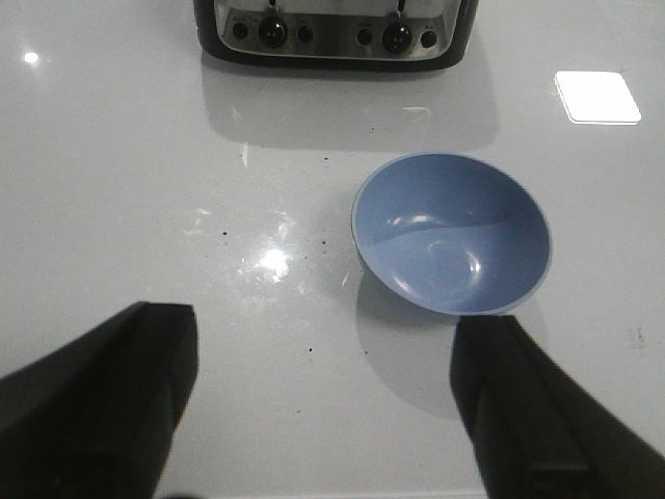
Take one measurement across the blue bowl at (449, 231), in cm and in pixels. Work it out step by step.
Real size ≈ 13.3 cm
Opposite edges: (356, 202), (548, 266)
Size in the image = √((548 - 356)² + (266 - 202)²) = 202 px
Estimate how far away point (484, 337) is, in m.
0.100
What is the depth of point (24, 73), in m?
0.496
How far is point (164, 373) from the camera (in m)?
0.089
